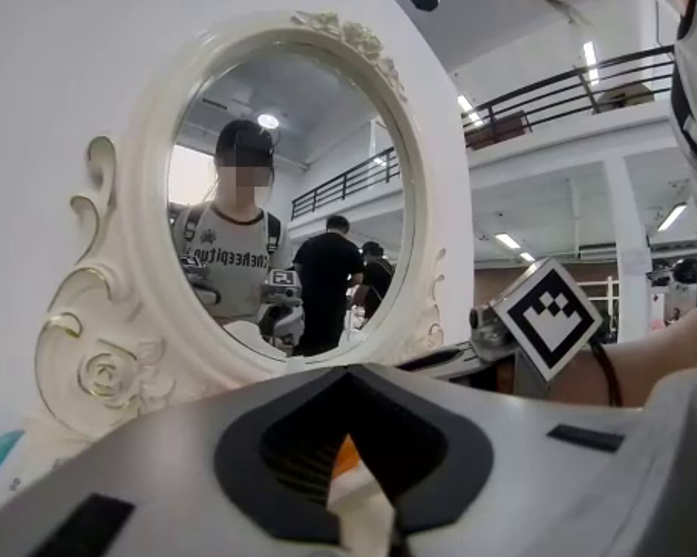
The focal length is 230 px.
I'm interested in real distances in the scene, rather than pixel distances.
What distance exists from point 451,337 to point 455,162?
541mm

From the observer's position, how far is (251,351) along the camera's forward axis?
264mm

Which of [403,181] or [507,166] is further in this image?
[507,166]

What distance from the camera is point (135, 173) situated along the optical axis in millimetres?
161

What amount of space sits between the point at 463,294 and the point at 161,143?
75.9 cm

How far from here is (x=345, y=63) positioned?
0.35m

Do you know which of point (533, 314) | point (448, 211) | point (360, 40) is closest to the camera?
point (533, 314)

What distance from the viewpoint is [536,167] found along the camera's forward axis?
1981mm

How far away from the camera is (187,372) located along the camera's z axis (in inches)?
8.31

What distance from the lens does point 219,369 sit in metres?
0.23

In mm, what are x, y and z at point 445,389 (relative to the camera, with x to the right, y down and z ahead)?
(36, 42, 80)

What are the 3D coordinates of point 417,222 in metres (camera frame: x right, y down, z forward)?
(0.151, -0.120, 0.482)

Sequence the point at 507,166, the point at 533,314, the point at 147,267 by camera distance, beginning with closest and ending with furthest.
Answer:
the point at 533,314, the point at 147,267, the point at 507,166

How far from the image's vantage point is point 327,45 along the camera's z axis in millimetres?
307

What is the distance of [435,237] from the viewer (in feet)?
1.61

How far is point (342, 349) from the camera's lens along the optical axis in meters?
0.37

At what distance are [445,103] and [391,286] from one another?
28.54 inches

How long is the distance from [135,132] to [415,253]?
48.6 centimetres

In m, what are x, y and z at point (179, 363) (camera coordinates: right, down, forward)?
(-0.176, 0.094, 0.206)

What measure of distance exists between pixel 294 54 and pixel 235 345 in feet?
1.56

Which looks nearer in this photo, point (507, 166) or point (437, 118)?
point (437, 118)

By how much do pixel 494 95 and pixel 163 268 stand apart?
4251 millimetres

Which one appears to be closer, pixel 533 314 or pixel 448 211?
pixel 533 314
